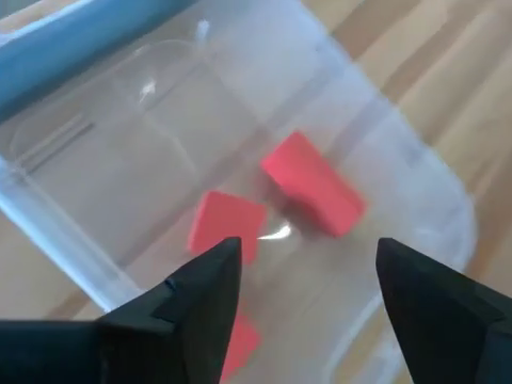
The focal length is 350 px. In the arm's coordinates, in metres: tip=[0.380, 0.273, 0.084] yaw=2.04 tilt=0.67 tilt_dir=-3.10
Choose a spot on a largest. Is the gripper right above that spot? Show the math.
Largest: pixel (308, 197)
Going straight down, the gripper lands at: (249, 269)
Offset right in the picture ≈ 0.027 m
Offset up in the picture ≈ 0.039 m
Picture right, in the arm's axes = (cos(yaw), sin(yaw)) = (cos(2.04), sin(2.04)) = (-0.452, 0.892)
Picture up, in the arm's axes = (-sin(yaw), cos(yaw)) = (-0.892, -0.452)
Move = offset right × picture right + offset up × picture up = 0.027 × (-0.452, 0.892) + 0.039 × (-0.892, -0.452) = (-0.047, 0.006) m
Target = tip + move = (0.380, 0.273) + (-0.047, 0.006) = (0.333, 0.279) m
Distance to move = √((-0.047)² + 0.006²) = 0.047 m
Lined up (within 0.02 m)? 0.047 ≥ 0.02, so no
